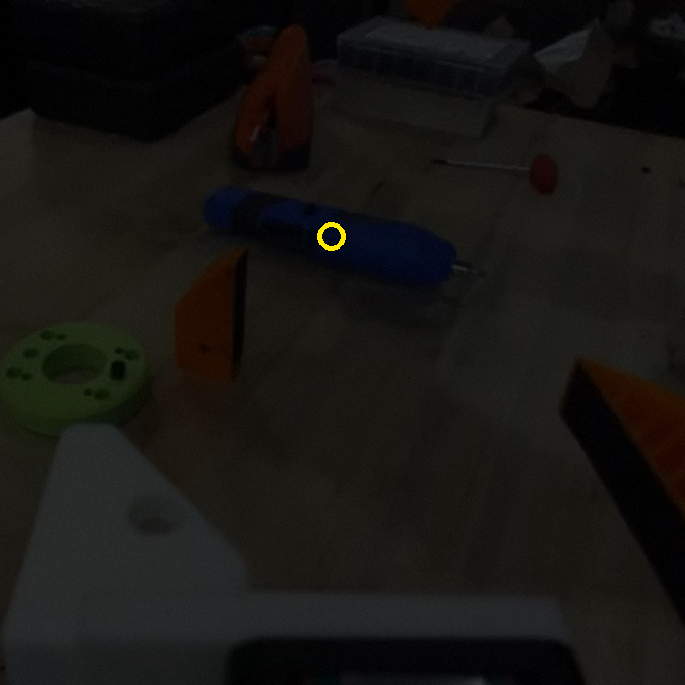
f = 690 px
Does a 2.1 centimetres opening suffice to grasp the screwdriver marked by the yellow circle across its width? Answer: no
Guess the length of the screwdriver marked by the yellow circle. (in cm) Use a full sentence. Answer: Measured end to end, the screwdriver marked by the yellow circle is approximately 22 centimetres.
